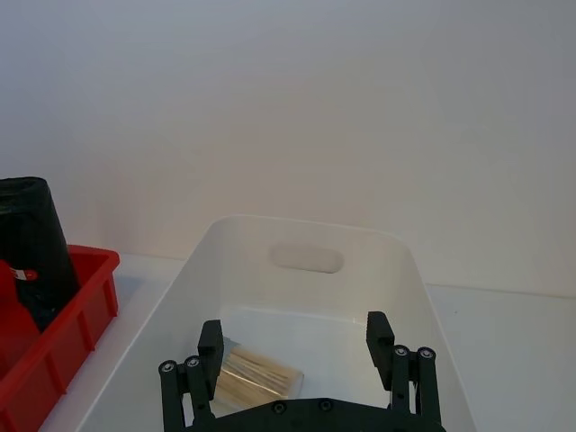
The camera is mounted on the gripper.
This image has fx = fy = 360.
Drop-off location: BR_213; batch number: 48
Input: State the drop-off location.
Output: BR_213
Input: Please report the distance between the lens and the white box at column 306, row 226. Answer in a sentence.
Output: The white box at column 306, row 226 sits about 13.9 inches away.
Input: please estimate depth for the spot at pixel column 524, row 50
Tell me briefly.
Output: It's 13.0 inches away.
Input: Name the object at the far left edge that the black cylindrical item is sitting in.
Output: A red plastic bin
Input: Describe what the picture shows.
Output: A black gripper is held over a white plastic bin containing a clear-wrapped bundle of thin tan sticks, with a red bin holding a dark object to the left, against a pale wall.
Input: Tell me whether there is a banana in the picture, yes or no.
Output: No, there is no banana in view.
